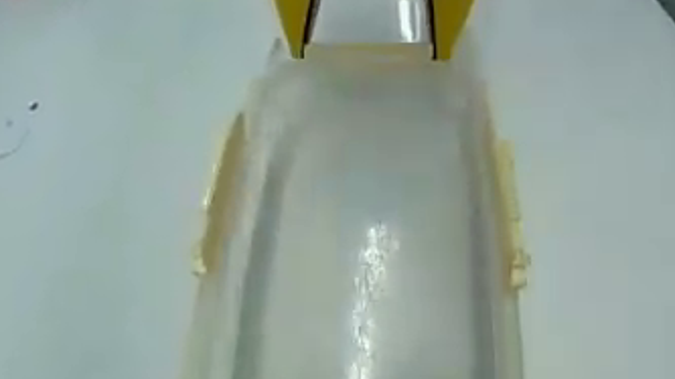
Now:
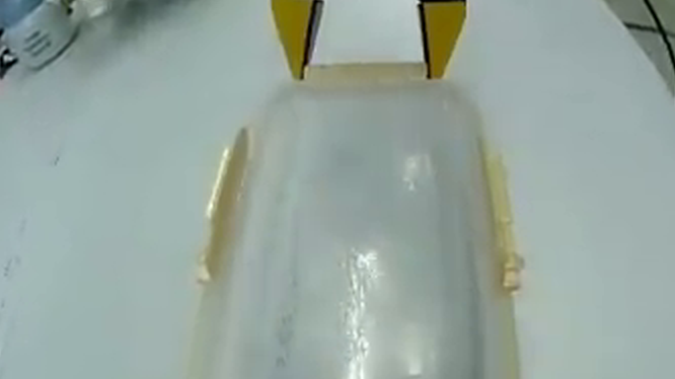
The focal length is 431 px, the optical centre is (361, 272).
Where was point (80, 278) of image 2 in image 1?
[127, 40]
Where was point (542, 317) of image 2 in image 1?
[500, 25]
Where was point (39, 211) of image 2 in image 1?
[89, 22]
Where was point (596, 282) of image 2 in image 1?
[543, 16]
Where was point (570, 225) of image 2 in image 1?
out of view
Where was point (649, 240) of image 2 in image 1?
[588, 6]
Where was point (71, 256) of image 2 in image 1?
[121, 32]
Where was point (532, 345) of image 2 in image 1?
[493, 36]
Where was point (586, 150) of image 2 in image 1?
out of view
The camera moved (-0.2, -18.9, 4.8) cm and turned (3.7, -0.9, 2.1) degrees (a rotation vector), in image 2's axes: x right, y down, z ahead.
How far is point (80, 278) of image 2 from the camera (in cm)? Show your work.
Same point in image 1: (127, 40)
Lens distortion: too large to triangulate
Depth by eye ≈ 27.8 cm
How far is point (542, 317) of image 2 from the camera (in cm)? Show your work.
Same point in image 1: (500, 25)
Lens distortion: too large to triangulate
Depth by eye ≈ 22.2 cm
